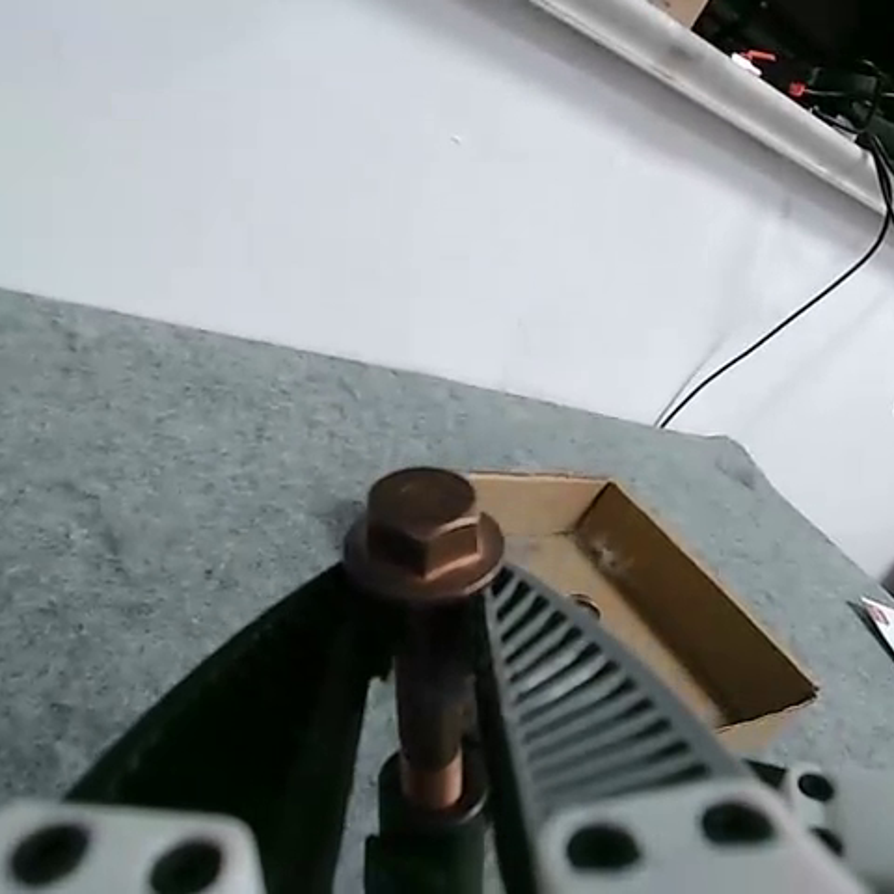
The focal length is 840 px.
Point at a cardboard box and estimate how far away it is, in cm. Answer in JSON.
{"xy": [578, 531], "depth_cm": 46.9}
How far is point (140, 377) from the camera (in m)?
0.394
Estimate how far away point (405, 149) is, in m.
0.505
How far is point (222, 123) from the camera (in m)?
0.445
